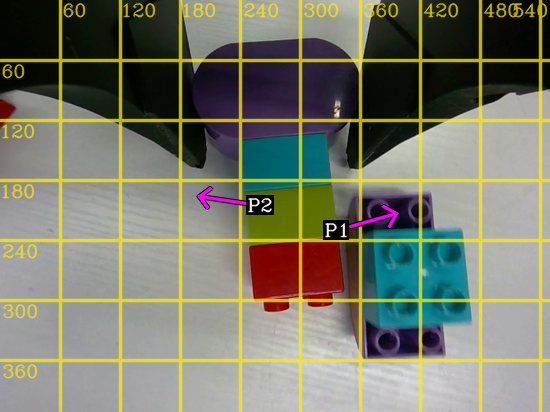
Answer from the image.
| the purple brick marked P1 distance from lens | 13.3cm. |
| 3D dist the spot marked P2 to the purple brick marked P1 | 8.3cm. |
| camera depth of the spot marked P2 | 15.0cm. |
